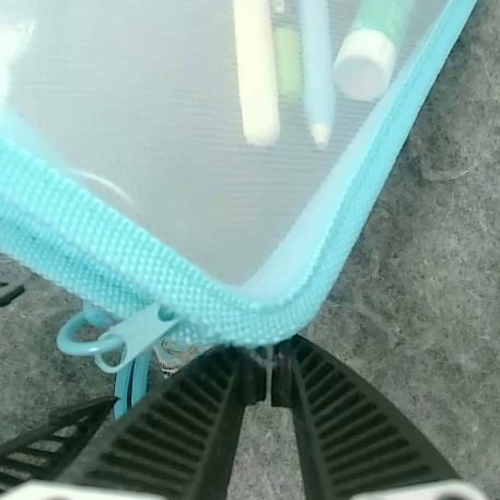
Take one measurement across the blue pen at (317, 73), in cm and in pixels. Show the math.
Real span: about 1.1 cm
Edges: (303, 74), (332, 72)
Apparent span = sqrt((332 - 303)^2 + (74 - 72)^2) = 29 px
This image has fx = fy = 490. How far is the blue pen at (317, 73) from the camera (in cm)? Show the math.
Distance from the camera = focal length * real span / apparent span = 490 * 1.1 / 29 = 18.6 cm
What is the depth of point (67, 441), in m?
0.12
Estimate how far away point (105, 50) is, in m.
0.19
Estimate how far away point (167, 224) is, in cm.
17.9
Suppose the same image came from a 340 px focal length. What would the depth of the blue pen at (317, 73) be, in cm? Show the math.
Distance from the camera = focal length * real span / apparent span = 340 * 1.1 / 29 = 12.9 cm
